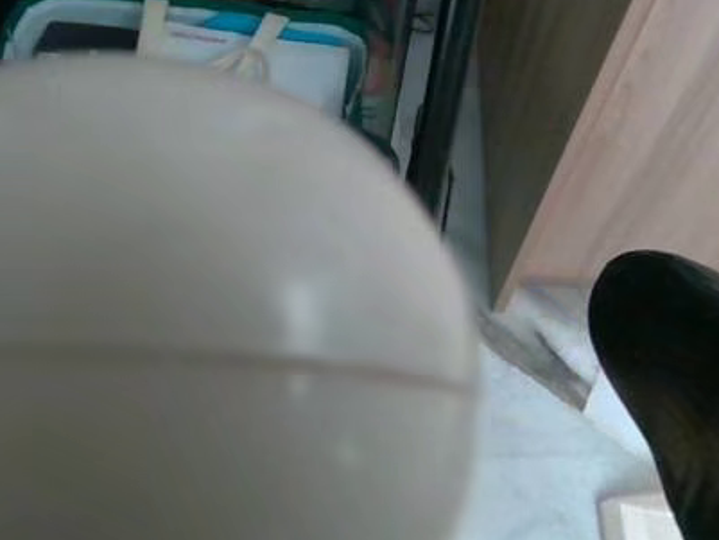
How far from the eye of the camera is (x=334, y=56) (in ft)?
2.54

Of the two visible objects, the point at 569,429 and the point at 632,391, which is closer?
the point at 632,391

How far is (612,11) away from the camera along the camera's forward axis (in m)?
0.53

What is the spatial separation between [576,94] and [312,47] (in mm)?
304

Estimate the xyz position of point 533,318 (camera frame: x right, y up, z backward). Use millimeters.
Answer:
(213, -59, -885)

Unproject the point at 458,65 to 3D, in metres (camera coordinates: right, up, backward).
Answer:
(0.050, 0.103, -0.362)

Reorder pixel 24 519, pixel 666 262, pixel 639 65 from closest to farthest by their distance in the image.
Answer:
pixel 24 519, pixel 666 262, pixel 639 65

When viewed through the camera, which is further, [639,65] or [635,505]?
[635,505]

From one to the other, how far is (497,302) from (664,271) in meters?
0.79

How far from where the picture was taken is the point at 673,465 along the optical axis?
0.269 ft

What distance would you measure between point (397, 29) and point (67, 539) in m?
0.83

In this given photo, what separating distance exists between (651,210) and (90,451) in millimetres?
720

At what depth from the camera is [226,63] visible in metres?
0.75

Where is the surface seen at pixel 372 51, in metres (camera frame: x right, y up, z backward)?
(0.016, 0.259, -0.852)

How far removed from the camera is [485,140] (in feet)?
3.25

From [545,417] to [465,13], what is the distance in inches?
22.80

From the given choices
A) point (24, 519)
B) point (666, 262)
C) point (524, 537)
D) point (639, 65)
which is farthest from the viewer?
point (524, 537)

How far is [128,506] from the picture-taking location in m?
0.06

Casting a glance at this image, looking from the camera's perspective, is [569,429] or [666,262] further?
[569,429]

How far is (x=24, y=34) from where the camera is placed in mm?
741

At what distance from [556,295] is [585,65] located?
375mm

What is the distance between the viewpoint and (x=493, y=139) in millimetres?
939

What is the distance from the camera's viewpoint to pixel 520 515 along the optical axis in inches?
30.07
